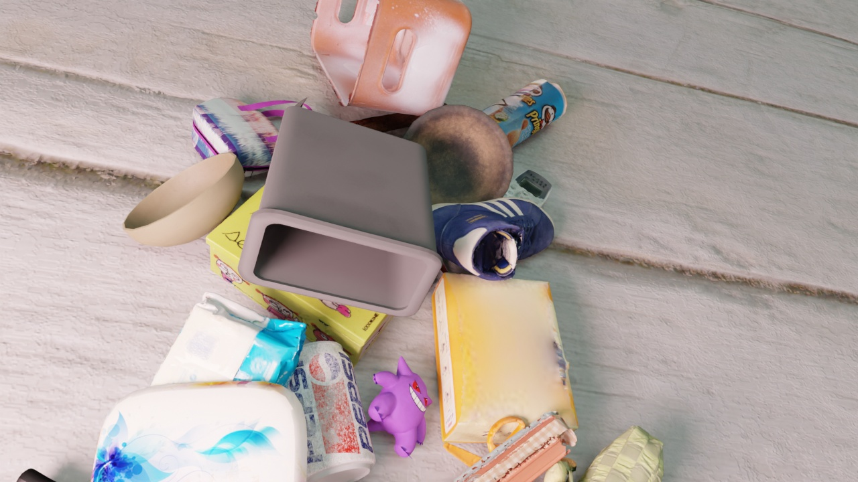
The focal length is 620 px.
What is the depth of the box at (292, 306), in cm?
73.5
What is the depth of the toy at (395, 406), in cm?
67.8
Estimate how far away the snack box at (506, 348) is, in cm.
73.6
